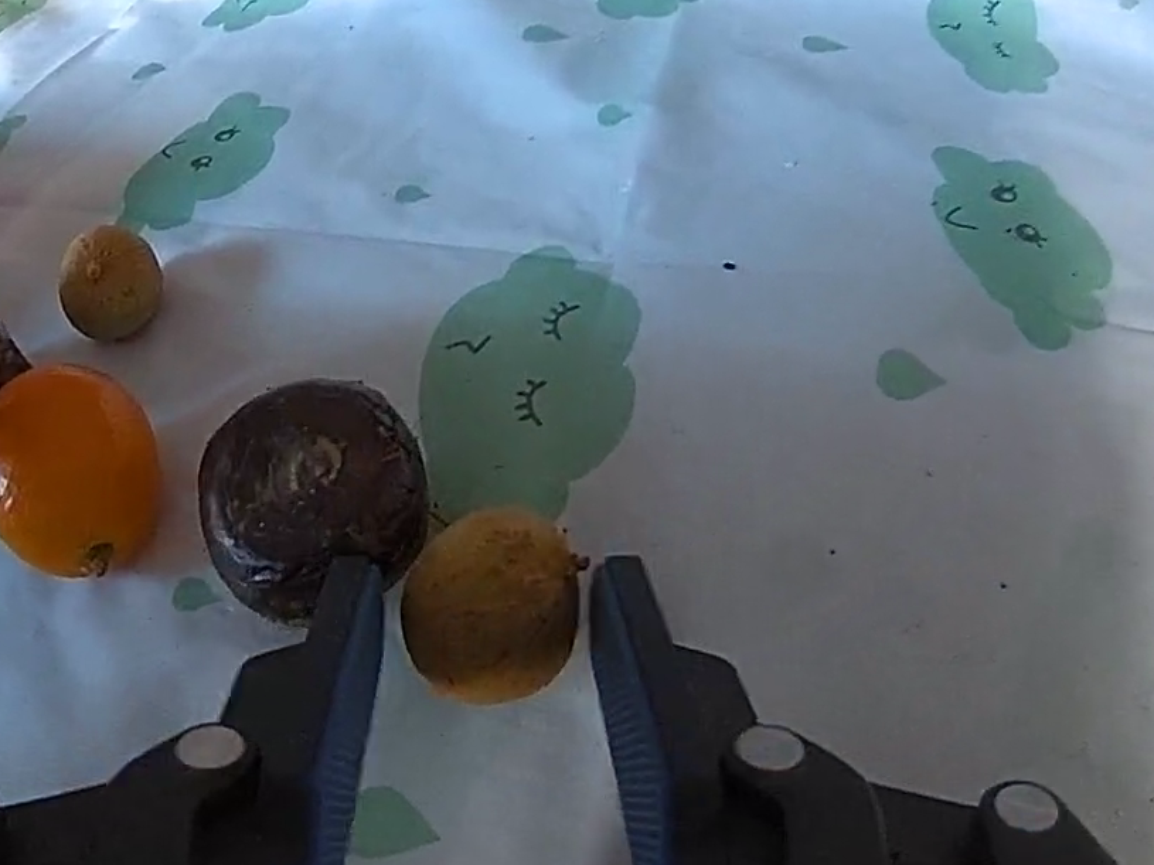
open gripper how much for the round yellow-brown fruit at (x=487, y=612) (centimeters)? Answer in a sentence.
Width-wise, the round yellow-brown fruit at (x=487, y=612) comes in at 2.4 cm.

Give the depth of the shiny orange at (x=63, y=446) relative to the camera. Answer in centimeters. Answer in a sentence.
Judging by eye, the shiny orange at (x=63, y=446) is 13.7 cm from the camera.

